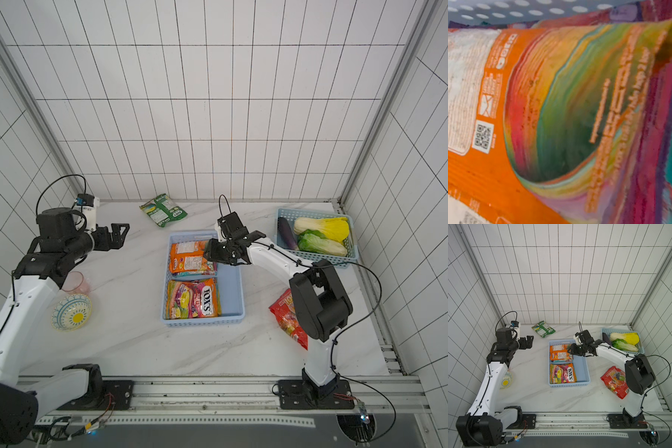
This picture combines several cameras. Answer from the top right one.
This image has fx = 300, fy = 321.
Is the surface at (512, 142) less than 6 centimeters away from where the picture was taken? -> No.
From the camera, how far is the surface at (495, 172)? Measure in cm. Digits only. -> 12.1
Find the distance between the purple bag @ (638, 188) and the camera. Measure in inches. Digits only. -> 4.5
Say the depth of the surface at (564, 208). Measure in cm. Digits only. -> 10.2
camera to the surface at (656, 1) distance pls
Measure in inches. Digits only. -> 5.5
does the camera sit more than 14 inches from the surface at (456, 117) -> No.
